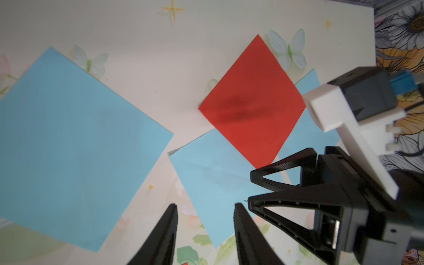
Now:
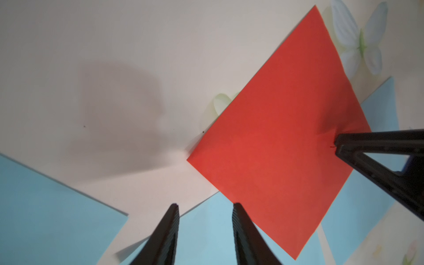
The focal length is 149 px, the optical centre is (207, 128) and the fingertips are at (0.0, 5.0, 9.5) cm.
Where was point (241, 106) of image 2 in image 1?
[224, 84]
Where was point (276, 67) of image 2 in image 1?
[240, 65]
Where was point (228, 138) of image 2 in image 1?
[218, 100]
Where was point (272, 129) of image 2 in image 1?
[242, 97]
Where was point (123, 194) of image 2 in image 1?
[170, 123]
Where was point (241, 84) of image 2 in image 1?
[222, 73]
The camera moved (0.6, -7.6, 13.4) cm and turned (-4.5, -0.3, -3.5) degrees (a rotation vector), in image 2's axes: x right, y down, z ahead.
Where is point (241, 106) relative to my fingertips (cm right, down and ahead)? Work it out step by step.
In image 1: (224, 84)
Lens distortion: small, but non-square pixels can throw off triangulation
Depth ≈ 13.7 cm
Right of the camera = (x − centre x) × depth / focal length = (241 − 207) × 13.7 / 149 = 3.1 cm
Down from the camera = (y − centre y) × depth / focal length = (106 − 128) × 13.7 / 149 = -2.0 cm
Offset = (right, down, depth) − fingertips = (3.1, -2.0, 13.7) − (0.0, 5.0, 9.5) = (3.1, -7.0, 4.2) cm
Would closing now pinch that exact spot? no
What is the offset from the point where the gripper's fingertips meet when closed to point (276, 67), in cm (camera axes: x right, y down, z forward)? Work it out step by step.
In image 1: (240, 65)
Lens distortion: small
With the camera's turn undone = (240, 65) rotated by (4.5, 0.3, 3.5) degrees = (246, 53)
Disparity in x = 246 − 276 = -30 px
Pixels from centre = 246 − 207 = 39 px
Depth = (focal length × move right − pixels from centre × move ahead) / disparity = (149 × 0.6 − 39 × 13.4) / (-30) = (89.4 − 522.6) / (-30) = -433.2 / (-30) = 14.4 cm
Right of the camera ≈ 6.7 cm
Down from the camera ≈ -5.6 cm
Offset = (right, down, depth) − fingertips = (6.7, -5.6, 14.4) − (0.0, 5.0, 9.5) = (6.7, -10.6, 4.9) cm
Would closing now pinch that exact spot? no
